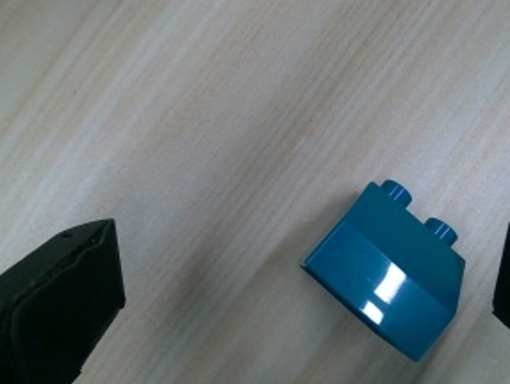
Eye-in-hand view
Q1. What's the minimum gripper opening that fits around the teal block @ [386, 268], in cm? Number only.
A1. 3.1

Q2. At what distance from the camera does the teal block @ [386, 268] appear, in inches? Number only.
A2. 3.3

